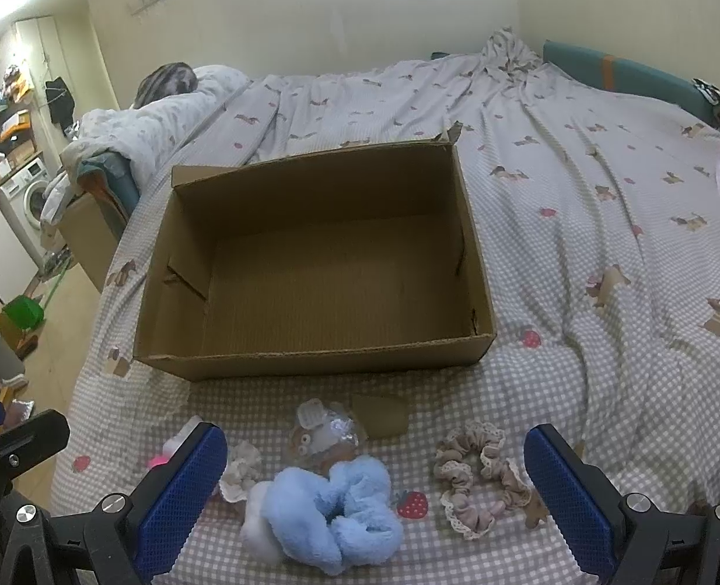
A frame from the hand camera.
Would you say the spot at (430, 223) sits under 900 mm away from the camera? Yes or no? Yes
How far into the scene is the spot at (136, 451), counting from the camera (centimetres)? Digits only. 26.6
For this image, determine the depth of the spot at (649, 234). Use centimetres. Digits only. 35.3
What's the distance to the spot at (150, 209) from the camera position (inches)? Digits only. 23.4
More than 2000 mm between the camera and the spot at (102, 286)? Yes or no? No
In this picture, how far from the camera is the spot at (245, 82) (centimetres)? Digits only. 116.2
